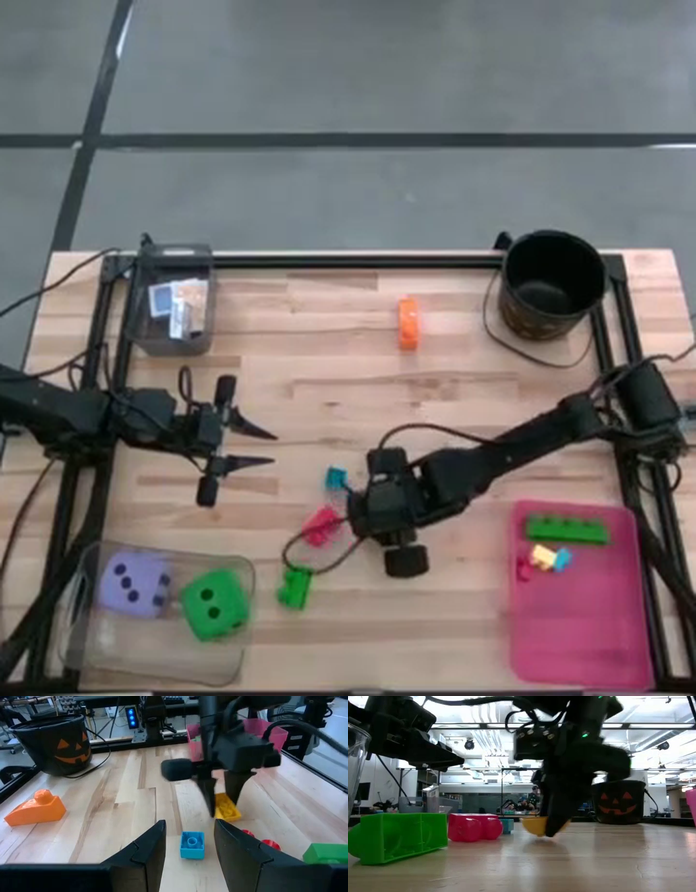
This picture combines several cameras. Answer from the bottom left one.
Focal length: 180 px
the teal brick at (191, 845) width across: 3.2 cm.
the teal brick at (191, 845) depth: 23.3 cm.
